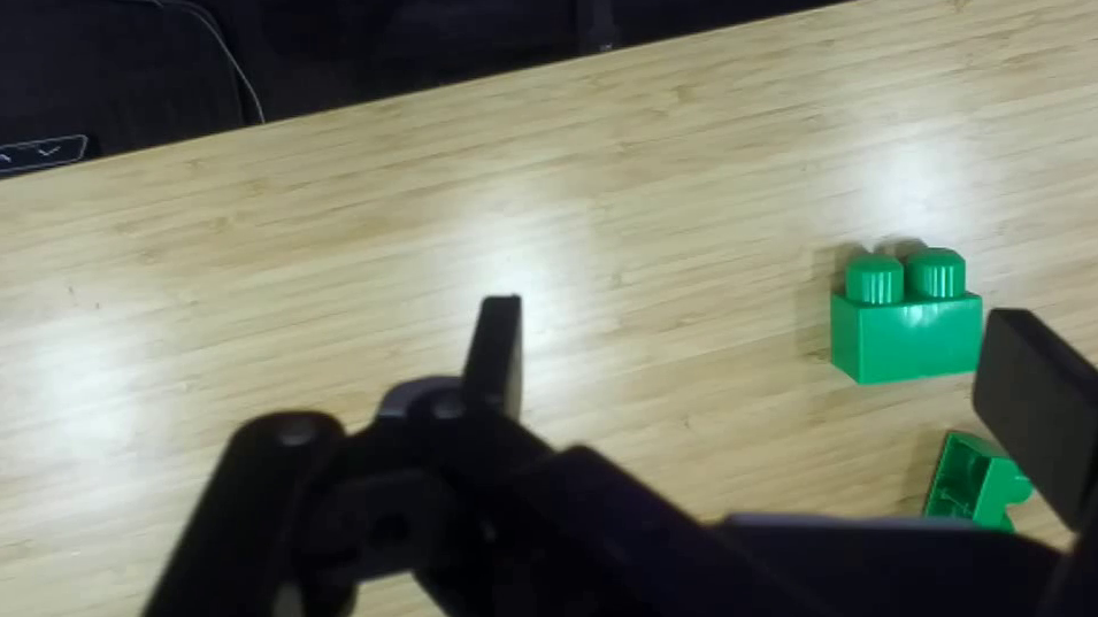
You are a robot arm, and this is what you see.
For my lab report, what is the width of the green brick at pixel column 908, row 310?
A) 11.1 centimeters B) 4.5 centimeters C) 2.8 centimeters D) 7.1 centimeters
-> D
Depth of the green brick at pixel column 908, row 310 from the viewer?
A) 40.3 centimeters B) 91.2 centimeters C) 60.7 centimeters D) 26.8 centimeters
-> A
